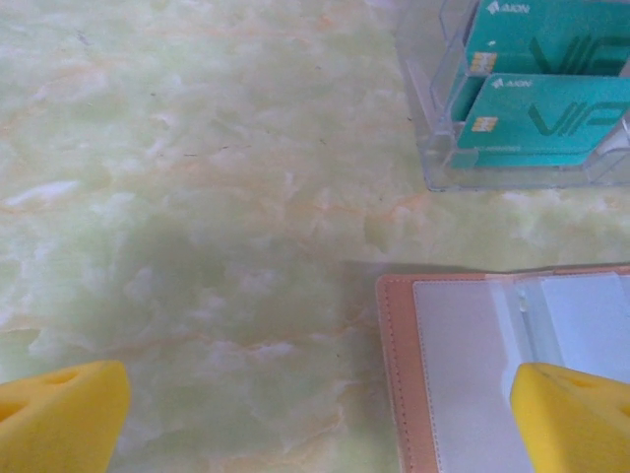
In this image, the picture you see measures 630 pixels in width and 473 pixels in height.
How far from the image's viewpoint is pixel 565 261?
0.203 metres

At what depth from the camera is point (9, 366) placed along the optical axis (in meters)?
0.150

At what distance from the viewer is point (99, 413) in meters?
0.083

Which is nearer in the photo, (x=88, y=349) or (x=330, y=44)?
(x=88, y=349)

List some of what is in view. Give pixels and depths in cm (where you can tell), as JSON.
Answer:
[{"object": "clear plastic tray", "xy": [433, 148]}, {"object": "card holder", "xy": [492, 374], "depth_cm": 17.6}]

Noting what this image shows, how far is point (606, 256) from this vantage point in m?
0.207

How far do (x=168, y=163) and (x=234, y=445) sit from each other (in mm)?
129

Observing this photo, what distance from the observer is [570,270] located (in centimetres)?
20.2

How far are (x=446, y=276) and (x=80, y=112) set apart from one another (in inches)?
7.74

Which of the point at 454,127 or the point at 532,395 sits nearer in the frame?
the point at 532,395

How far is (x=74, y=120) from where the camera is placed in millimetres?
186

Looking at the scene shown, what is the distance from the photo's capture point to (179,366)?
0.159m

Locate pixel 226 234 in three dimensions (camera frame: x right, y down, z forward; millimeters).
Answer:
(-41, -1, 180)

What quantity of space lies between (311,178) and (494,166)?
0.334 ft

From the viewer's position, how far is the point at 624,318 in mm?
193

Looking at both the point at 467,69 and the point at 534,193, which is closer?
the point at 467,69

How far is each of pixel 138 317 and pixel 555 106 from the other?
8.43 inches

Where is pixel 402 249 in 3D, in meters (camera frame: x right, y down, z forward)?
(0.043, 0.007, 0.191)
